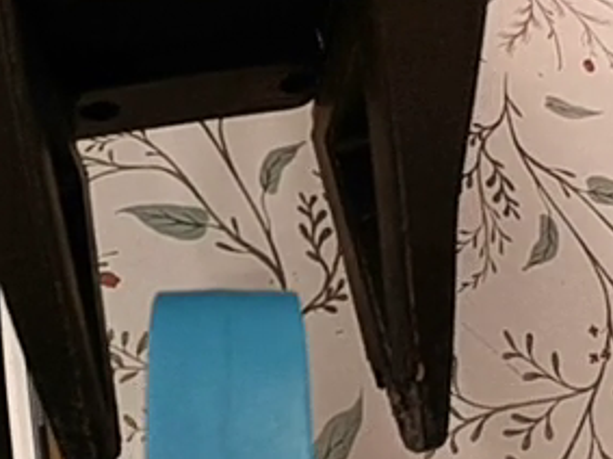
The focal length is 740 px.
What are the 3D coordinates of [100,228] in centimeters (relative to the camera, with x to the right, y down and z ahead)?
(-7.5, -0.1, 26.2)

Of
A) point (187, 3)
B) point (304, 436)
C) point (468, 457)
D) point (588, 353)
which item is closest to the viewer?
point (304, 436)

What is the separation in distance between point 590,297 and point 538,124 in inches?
3.19

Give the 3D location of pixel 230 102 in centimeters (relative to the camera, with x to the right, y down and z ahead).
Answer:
(-1.5, -2.6, 14.7)

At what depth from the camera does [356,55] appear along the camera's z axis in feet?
0.377

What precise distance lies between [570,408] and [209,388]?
19.4cm

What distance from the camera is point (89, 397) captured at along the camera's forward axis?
0.304 feet

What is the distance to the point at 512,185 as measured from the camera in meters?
0.281

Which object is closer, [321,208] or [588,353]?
[588,353]

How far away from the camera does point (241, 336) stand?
0.075 meters

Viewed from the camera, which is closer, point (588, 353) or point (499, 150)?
point (588, 353)

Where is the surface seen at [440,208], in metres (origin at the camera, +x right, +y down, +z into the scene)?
(0.018, -0.003, 0.099)

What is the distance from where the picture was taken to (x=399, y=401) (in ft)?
0.344

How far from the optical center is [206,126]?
0.290m

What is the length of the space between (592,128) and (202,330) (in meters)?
0.268

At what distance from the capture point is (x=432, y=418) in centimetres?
10.2

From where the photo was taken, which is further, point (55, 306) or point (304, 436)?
point (55, 306)

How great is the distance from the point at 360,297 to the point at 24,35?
7.0 cm

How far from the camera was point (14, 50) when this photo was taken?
0.088m

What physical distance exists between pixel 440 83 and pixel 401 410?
0.154 ft

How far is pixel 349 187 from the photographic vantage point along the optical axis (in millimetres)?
135

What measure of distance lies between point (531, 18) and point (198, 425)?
319mm

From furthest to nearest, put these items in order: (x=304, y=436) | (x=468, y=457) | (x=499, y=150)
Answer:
(x=499, y=150) → (x=468, y=457) → (x=304, y=436)
